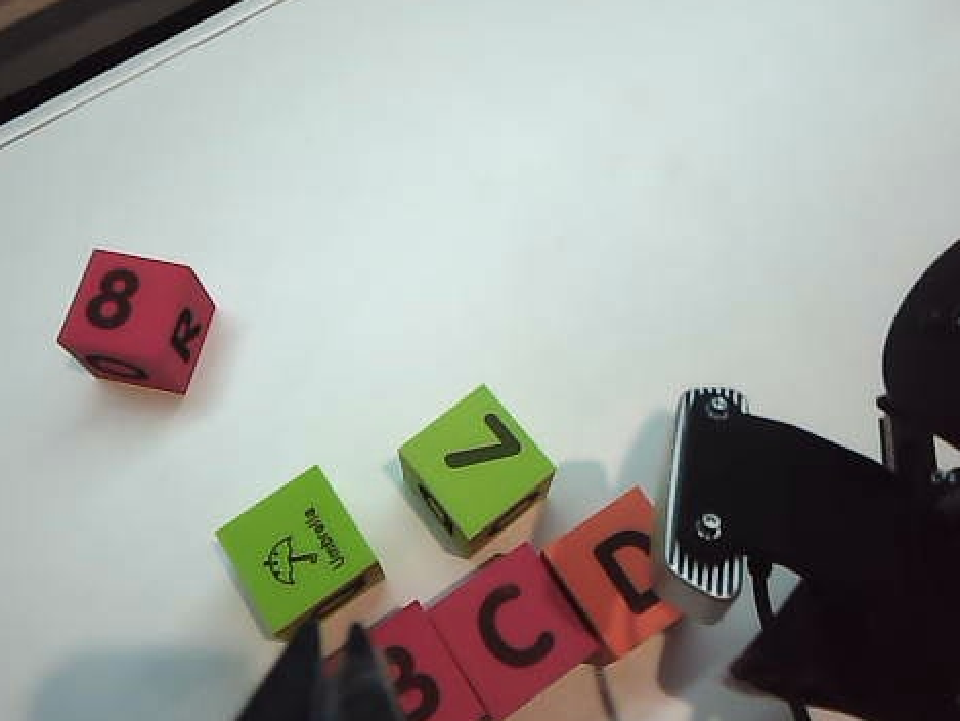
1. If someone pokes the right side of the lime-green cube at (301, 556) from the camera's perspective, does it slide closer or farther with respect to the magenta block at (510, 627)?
farther
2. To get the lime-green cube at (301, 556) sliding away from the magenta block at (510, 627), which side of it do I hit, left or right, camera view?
right
